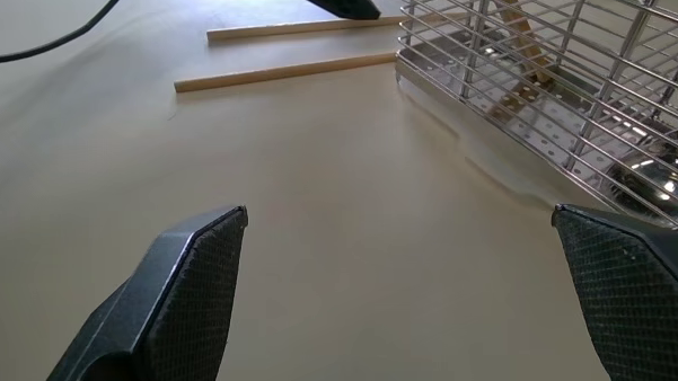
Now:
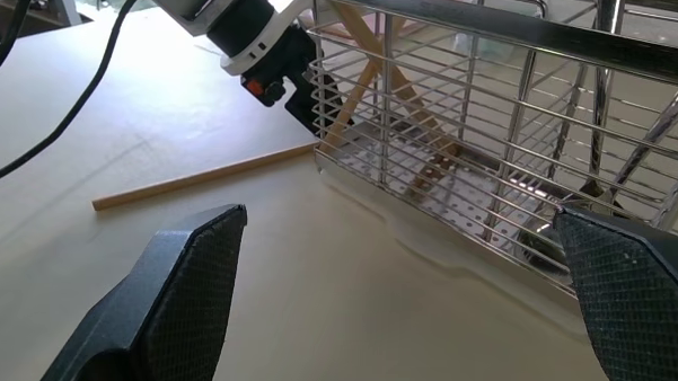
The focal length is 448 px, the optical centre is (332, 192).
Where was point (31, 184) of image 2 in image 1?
[120, 60]
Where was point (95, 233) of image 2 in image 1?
[174, 113]
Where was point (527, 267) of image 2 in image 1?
[611, 205]
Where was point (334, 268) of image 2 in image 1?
[400, 177]
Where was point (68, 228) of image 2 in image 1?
[150, 105]
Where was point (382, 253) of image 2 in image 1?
[452, 169]
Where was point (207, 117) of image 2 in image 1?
[291, 13]
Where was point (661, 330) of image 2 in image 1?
on the gripper
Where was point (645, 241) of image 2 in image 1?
on the gripper
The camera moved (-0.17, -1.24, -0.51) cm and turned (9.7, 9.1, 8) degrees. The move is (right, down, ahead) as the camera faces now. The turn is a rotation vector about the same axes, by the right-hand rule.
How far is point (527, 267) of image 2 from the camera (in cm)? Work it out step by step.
Match in image 1: (611, 205)
Lens distortion: small
Corrected for the turn = (611, 205) rotated by (-9.7, -9.1, -8) degrees = (527, 246)
Disparity in y = 246 − 267 = -21 px
Pixels from centre = 246 − 192 = 54 px
Depth = (focal length × move down − pixels from centre × move ahead) ÷ disparity = (448 × (-1.24) − 54 × (-0.51)) ÷ (-21) = (-555.52 − (-27.54)) ÷ (-21) = -527.98 ÷ (-21) = 25.1 cm
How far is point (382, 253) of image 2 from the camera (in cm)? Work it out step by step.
Match in image 1: (452, 169)
Lens distortion: small
Corrected for the turn = (452, 169) rotated by (-9.7, -9.1, -8) degrees = (380, 233)
Disparity in y = 233 − 253 = -20 px
Pixels from centre = 233 − 192 = 41 px
Depth = (focal length × move down − pixels from centre × move ahead) ÷ disparity = (448 × (-1.24) − 41 × (-0.51)) ÷ (-20) = (-555.52 − (-20.91)) ÷ (-20) = -534.61 ÷ (-20) = 26.7 cm
